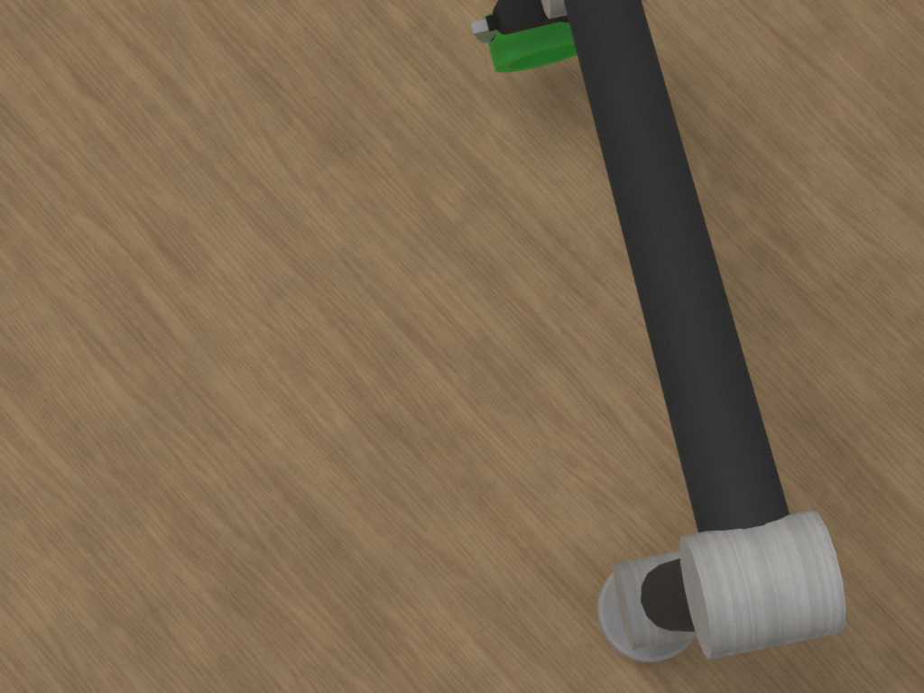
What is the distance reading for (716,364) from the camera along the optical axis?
1087 millimetres

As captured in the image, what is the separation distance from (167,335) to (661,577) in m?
0.641

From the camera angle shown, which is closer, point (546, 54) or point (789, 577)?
point (789, 577)

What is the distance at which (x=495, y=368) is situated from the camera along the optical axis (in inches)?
67.23

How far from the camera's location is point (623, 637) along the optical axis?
161.4cm

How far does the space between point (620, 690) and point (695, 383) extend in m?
0.635

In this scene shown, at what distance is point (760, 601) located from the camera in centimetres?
99.4

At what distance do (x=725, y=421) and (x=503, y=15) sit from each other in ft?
1.719

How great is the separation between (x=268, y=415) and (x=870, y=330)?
0.617m

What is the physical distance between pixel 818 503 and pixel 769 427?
90 millimetres

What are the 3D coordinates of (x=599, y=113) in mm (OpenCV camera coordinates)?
(100, -170, 1230)

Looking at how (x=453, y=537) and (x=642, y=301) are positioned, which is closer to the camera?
(x=642, y=301)

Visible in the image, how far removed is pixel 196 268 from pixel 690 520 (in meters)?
0.564

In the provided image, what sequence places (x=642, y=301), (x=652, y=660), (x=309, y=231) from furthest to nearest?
(x=309, y=231) > (x=652, y=660) > (x=642, y=301)

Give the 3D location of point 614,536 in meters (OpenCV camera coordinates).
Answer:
(0.151, 0.188, 1.670)

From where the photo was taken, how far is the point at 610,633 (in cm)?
161.5

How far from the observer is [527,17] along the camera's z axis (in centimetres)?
145.0

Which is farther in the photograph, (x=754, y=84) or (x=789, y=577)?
(x=754, y=84)

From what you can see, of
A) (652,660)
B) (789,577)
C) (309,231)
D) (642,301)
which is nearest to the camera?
(789,577)

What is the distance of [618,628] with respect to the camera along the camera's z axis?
1.616m

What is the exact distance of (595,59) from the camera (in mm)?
1249

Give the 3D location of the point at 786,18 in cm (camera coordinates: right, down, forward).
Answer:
(34.4, -34.8, 178.9)

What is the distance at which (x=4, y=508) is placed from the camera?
1.679 m
